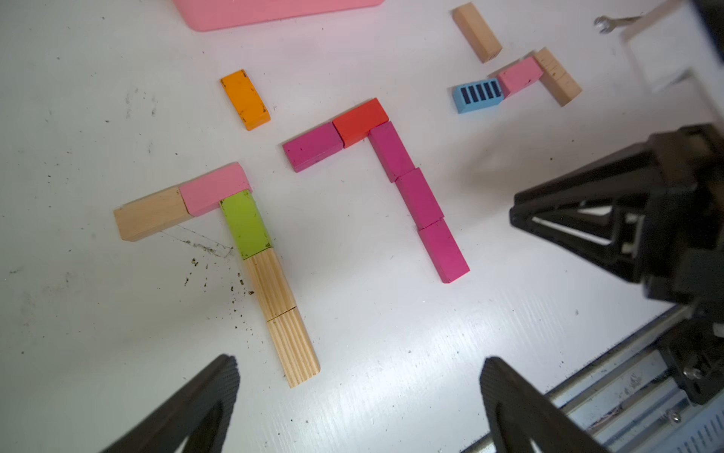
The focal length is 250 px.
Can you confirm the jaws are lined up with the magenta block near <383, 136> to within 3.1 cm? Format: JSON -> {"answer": false}
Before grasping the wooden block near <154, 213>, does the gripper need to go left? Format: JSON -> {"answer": true}
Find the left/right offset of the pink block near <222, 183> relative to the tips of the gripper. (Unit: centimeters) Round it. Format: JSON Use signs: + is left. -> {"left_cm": 14}
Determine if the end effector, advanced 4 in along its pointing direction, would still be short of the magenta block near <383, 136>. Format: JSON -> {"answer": true}
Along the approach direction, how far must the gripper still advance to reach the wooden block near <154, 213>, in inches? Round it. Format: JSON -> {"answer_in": 6}
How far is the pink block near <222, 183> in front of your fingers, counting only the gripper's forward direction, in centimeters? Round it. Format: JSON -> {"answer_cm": 18}
